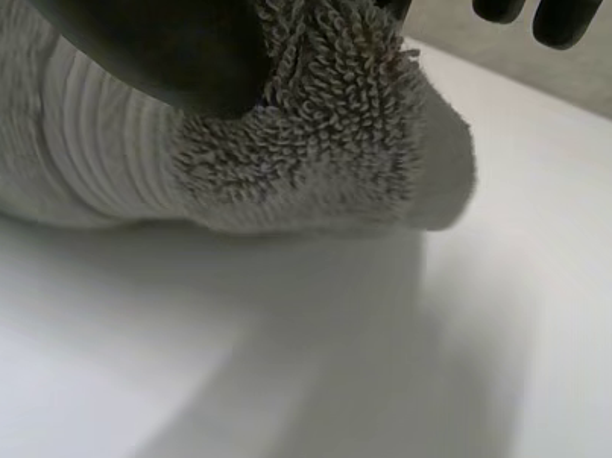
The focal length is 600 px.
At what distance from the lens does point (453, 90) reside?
0.55 meters

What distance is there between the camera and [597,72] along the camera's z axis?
1.905ft

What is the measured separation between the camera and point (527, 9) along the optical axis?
1.912ft

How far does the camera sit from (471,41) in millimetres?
624

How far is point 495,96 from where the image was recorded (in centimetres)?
56.2

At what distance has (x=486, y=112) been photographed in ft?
1.71

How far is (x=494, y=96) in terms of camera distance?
1.845ft
